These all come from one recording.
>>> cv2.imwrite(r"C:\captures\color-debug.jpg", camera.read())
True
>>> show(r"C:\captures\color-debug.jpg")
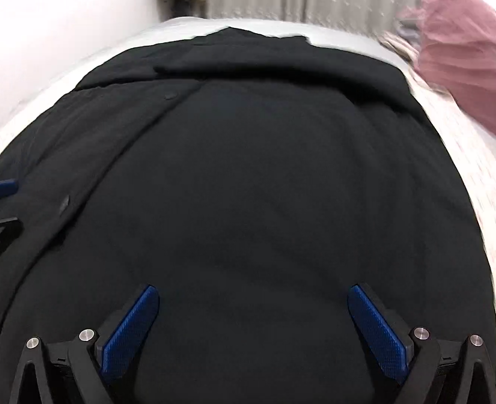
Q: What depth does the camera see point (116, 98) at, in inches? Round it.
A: 8
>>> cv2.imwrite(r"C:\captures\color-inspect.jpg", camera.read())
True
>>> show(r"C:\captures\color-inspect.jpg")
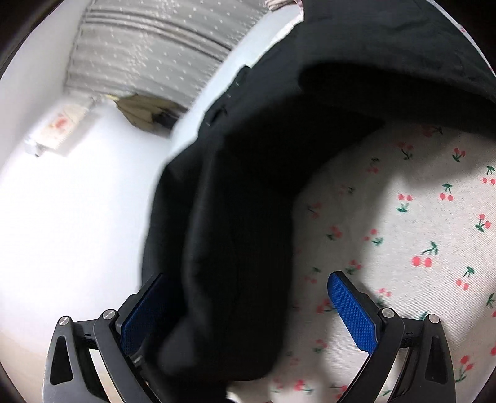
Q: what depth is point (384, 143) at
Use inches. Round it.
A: 5
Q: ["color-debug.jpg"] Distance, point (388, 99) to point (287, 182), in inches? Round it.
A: 7
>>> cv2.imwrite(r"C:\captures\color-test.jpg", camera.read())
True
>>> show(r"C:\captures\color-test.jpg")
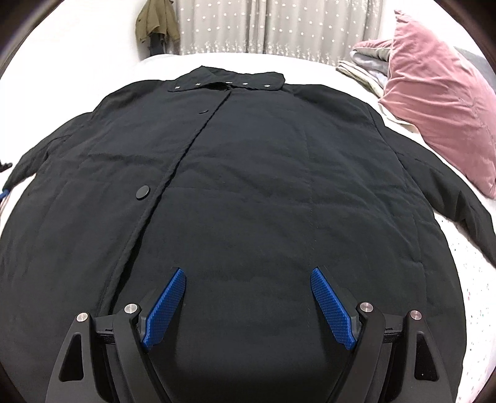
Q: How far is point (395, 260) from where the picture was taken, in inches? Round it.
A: 5
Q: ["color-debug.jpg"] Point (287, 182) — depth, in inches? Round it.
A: 5
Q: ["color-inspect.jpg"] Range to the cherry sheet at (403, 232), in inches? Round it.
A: 4
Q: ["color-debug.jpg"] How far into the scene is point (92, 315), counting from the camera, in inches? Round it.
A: 3
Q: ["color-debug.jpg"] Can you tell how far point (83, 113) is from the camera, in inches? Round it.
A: 8
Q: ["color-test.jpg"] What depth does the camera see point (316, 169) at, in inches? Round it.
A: 6
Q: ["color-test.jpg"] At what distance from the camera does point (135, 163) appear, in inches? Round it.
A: 6
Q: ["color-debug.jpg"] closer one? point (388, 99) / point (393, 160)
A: point (393, 160)
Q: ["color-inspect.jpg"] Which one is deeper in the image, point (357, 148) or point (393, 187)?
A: point (357, 148)
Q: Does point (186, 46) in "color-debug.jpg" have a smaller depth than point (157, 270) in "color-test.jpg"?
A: no
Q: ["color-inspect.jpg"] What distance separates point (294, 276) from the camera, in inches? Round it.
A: 7
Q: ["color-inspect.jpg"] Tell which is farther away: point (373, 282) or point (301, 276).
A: point (301, 276)
